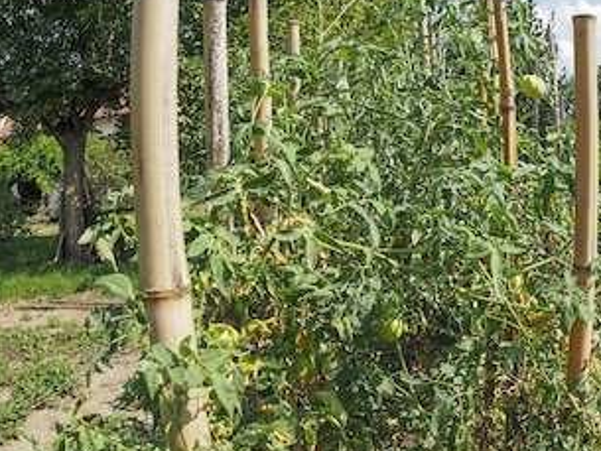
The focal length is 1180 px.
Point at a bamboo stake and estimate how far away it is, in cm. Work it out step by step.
Pixel: (584, 186)
Endpoints: (572, 383), (588, 16)
Size in pixels = √((588 - 572)² + (383 - 16)²) = 367 px
Physical size ≈ 55.5 cm
Depth = focal length × physical size / size in pixels = 1180 × 55.5 / 367 = 178.4 cm
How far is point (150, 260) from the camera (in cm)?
141.3
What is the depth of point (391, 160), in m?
2.178
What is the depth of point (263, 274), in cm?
171.8
